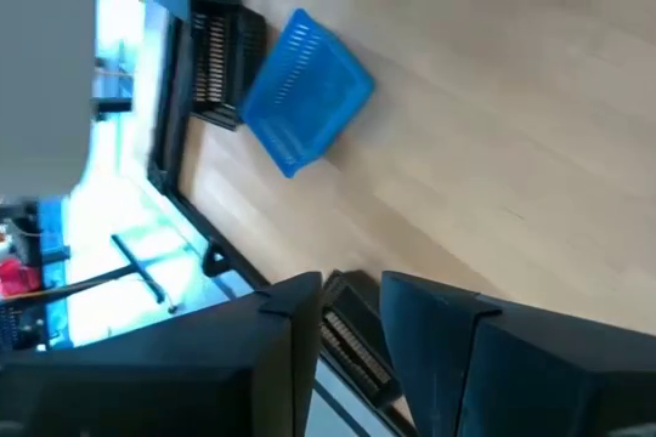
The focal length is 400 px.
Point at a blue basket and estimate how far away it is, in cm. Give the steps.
Pixel: (311, 89)
Edges: (261, 142), (341, 43)
Size in the image = √((341 − 261)² + (142 − 43)²) = 127 px
Actual size ≈ 15.2 cm
Depth = focal length × actual size ÷ size in the image = 400 × 15.2 ÷ 127 = 47.9 cm
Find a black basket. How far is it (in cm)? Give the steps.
Pixel: (352, 331)
Edges: (341, 272), (369, 402)
Size in the image = √((369 − 341)² + (402 − 272)²) = 133 px
Actual size ≈ 16.8 cm
Depth = focal length × actual size ÷ size in the image = 400 × 16.8 ÷ 133 = 50.5 cm
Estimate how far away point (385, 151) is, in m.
0.449
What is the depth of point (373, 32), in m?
0.426
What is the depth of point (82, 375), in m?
0.034
